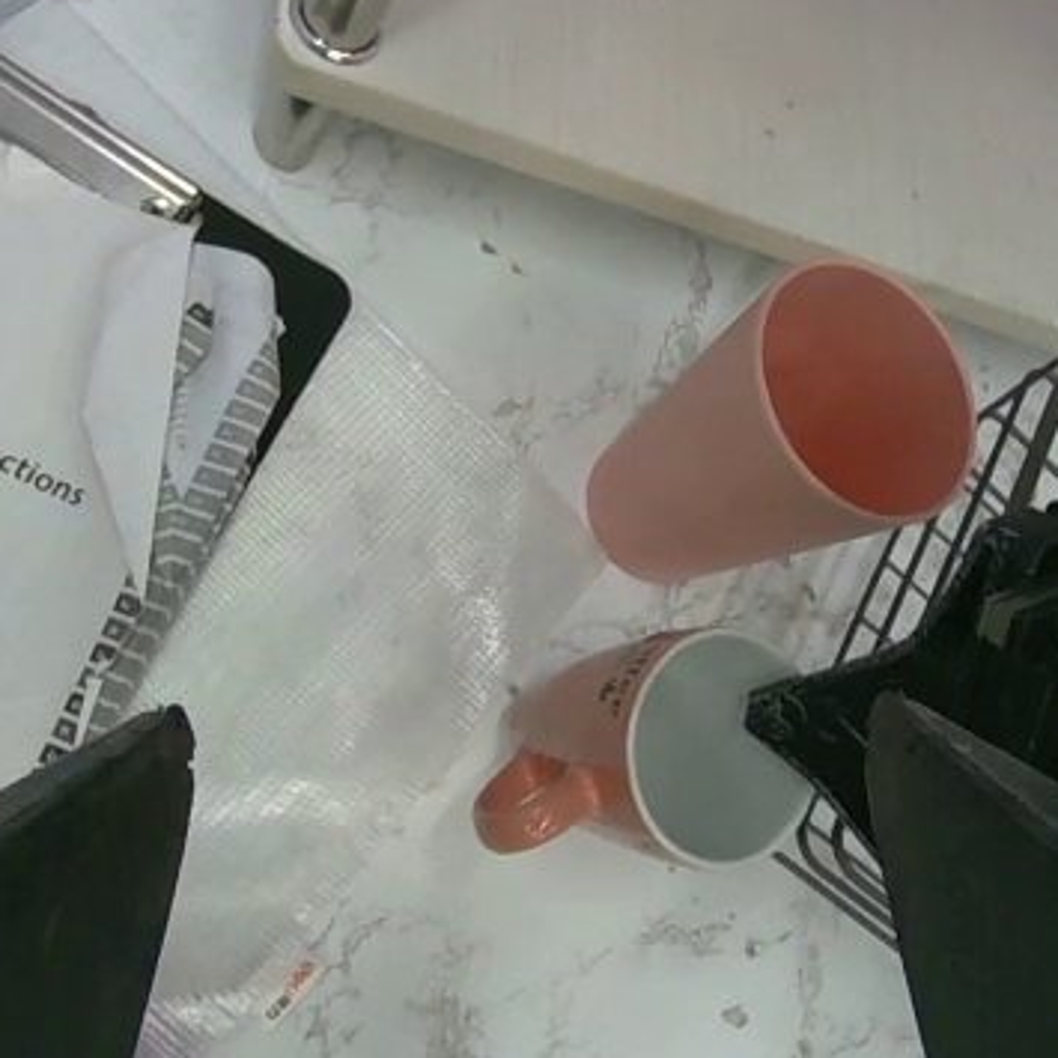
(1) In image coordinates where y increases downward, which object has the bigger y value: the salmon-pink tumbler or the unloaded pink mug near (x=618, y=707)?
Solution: the unloaded pink mug
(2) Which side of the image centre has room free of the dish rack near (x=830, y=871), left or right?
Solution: left
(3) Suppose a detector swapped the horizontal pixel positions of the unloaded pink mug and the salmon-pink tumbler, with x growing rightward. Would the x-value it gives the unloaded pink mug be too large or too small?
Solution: too large
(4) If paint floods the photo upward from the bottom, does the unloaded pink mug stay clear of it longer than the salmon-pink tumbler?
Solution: no
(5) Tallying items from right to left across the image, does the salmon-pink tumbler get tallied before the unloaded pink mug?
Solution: yes
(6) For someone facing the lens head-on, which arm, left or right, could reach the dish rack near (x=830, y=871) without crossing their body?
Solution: left
